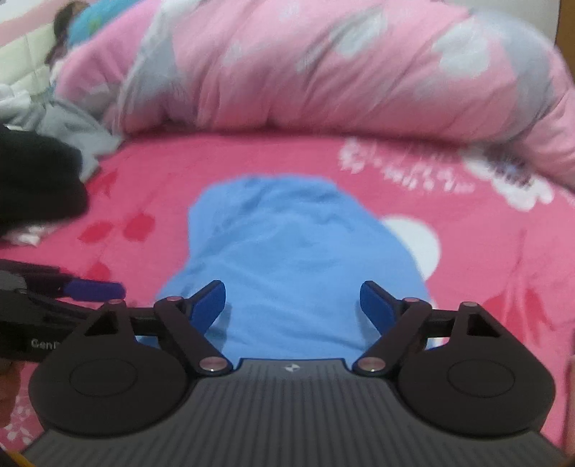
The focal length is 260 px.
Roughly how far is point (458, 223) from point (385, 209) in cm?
9.7

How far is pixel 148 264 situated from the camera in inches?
9.68

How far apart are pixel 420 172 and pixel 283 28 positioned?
11.25 inches

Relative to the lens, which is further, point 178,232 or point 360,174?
point 360,174

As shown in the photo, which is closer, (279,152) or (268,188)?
(268,188)

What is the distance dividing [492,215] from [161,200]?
44.9 cm

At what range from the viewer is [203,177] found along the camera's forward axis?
13.69 inches

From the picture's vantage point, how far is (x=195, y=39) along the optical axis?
30.6 cm

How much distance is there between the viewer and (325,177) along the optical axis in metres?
0.340

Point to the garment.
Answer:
[288,252]

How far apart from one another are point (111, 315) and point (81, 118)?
1.807ft

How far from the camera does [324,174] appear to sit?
345 millimetres

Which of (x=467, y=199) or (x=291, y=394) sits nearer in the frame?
(x=291, y=394)

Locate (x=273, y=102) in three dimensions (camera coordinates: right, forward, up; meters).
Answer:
(-0.031, 0.366, 0.181)

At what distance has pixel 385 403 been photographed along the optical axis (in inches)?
1.70

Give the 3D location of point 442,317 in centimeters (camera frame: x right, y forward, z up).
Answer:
(5.3, 8.1, -3.3)

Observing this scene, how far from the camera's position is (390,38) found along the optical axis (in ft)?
0.968

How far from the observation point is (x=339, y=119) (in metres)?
0.385
